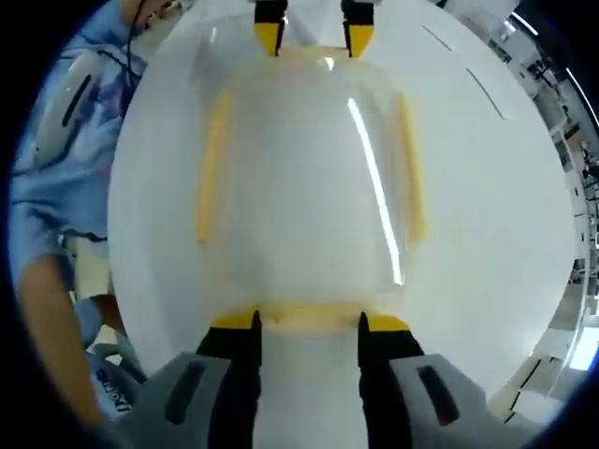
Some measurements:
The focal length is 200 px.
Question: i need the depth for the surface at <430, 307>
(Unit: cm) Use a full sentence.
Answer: From the viewpoint of this photo, the surface at <430, 307> is 11.8 cm away.

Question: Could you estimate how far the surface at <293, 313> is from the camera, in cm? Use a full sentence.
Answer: The depth of the surface at <293, 313> is 11.4 cm.

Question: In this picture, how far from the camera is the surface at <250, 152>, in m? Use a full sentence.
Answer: The surface at <250, 152> is at a depth of 0.128 m.

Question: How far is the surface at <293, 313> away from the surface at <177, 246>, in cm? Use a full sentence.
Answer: The Euclidean distance from the surface at <293, 313> to the surface at <177, 246> measures 9.3 cm.

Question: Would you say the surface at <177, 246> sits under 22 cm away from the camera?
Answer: Yes

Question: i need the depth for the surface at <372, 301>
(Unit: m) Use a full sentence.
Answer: The surface at <372, 301> appears at a camera distance of 0.117 m.

